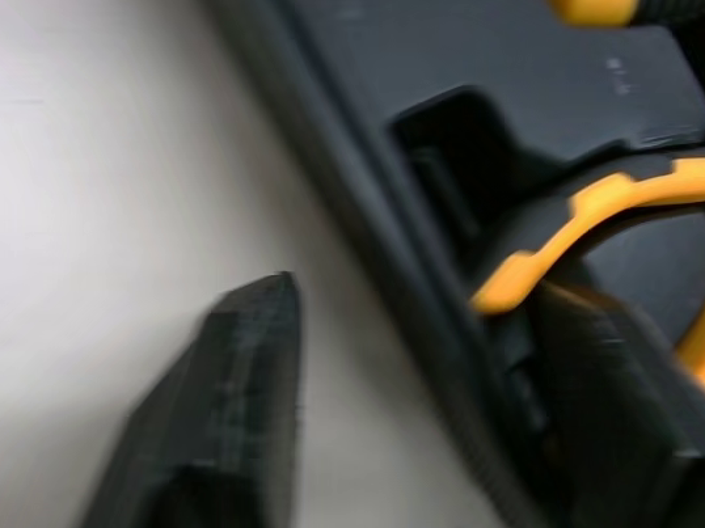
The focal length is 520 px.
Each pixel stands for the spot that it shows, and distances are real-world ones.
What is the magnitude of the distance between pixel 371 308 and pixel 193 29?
67mm

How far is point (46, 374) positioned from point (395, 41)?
0.083m

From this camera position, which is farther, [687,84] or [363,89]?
[687,84]

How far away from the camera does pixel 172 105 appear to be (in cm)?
10.3

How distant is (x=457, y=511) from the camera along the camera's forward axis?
10.2 cm

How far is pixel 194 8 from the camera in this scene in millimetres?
107

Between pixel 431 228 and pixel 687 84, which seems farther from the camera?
pixel 687 84

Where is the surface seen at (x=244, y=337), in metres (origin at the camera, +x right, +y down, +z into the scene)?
(-0.015, 0.010, 0.070)

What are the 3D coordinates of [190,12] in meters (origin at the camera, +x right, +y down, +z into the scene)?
(-0.033, -0.051, 0.107)

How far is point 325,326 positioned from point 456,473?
40 mm

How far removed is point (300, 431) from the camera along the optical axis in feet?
0.310

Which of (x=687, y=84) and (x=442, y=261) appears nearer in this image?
(x=442, y=261)

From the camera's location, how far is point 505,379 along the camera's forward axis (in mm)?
88

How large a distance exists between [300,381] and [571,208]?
59mm

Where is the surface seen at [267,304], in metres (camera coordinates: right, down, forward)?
(-0.014, 0.007, 0.084)

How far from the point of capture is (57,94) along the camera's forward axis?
10.0 centimetres

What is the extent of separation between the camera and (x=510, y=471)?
88mm

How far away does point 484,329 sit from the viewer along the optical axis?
8.9 centimetres

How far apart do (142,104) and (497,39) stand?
69mm

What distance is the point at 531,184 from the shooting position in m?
0.093

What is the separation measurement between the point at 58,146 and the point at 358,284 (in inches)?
2.44
